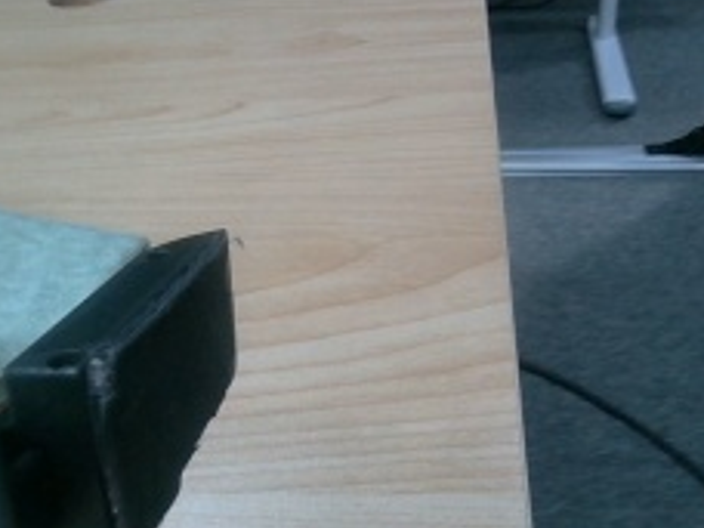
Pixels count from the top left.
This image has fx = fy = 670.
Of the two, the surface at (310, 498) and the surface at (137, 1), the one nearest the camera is the surface at (310, 498).
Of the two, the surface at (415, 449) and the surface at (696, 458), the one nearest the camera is the surface at (415, 449).
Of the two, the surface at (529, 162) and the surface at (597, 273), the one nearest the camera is the surface at (597, 273).
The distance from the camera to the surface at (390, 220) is 221 mm.
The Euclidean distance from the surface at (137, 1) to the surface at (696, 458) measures 810 mm.
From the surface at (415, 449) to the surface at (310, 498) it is 25 mm.
